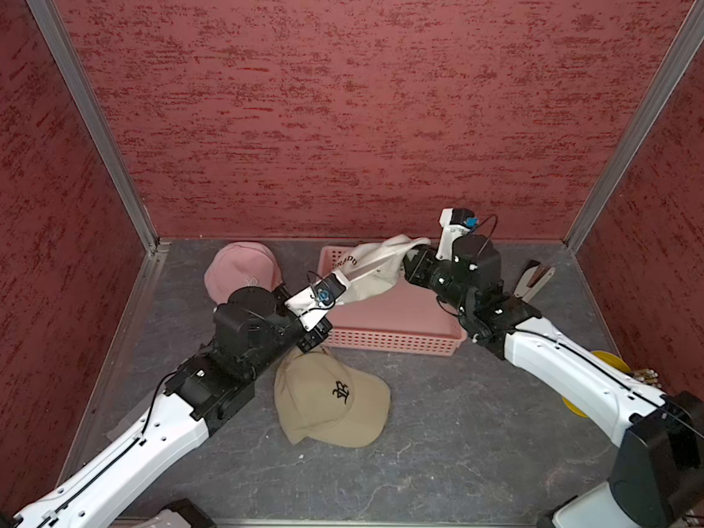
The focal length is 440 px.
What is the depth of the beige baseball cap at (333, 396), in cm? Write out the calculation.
Real span ≈ 23.9 cm
Edges: (275, 392), (391, 399)
Span in pixels = √((391 − 275)² + (399 − 392)²) = 116 px
Depth = focal length × real span / span in pixels = 440 × 23.9 / 116 = 90.7 cm
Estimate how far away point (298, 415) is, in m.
0.849
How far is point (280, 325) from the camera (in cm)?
59.8
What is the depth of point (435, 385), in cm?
96.3
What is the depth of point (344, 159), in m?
1.063
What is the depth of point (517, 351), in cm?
58.1
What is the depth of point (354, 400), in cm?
90.7
